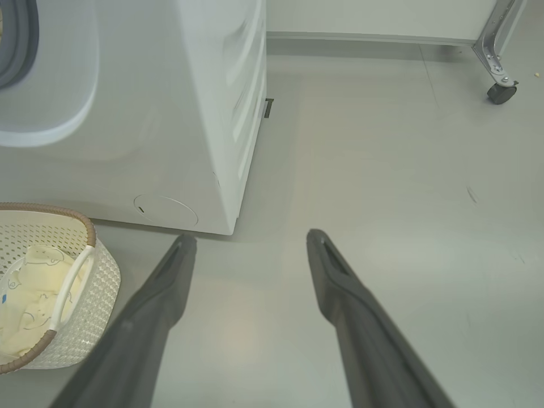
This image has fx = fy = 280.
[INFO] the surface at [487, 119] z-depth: 70.5 centimeters
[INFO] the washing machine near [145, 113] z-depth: 27.9 centimeters
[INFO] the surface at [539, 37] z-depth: 93.8 centimeters
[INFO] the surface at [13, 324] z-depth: 39.8 centimeters
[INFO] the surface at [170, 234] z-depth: 53.0 centimeters
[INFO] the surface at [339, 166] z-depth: 61.9 centimeters
